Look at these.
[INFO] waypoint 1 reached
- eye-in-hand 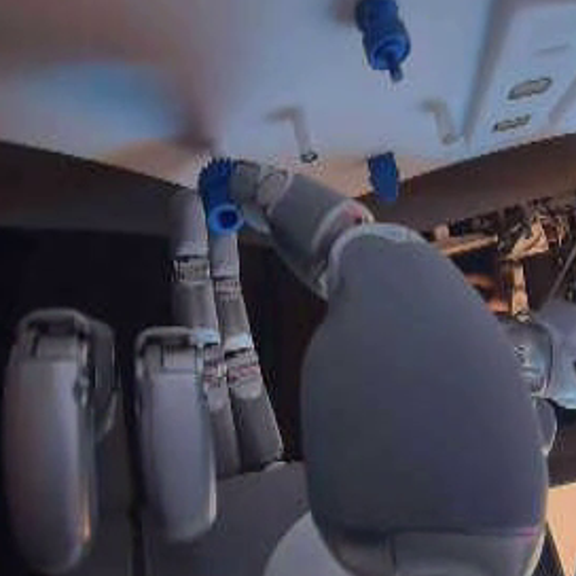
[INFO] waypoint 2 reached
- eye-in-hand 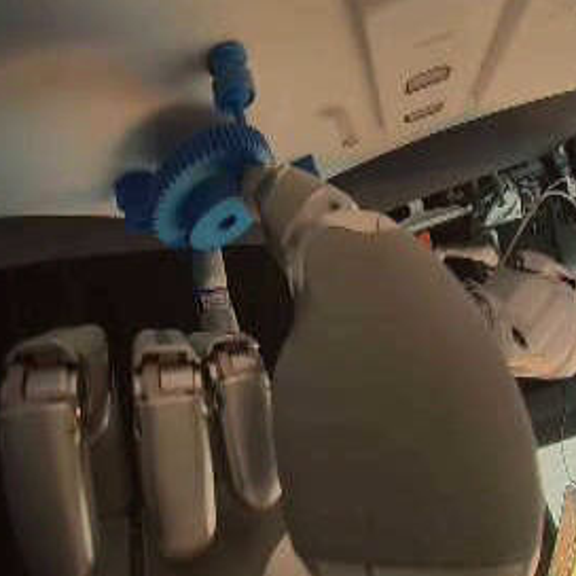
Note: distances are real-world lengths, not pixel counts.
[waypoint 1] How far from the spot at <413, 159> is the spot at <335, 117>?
about 0.095 m
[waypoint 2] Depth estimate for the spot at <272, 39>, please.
about 0.083 m
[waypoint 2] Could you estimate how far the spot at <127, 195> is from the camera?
about 0.126 m
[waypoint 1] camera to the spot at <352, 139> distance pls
about 0.150 m
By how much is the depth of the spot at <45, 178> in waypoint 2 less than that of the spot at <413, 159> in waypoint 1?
0.098 m
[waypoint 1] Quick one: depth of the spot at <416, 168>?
about 0.206 m
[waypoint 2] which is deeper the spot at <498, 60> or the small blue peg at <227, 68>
the spot at <498, 60>
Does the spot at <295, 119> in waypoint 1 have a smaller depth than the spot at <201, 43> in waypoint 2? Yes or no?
no
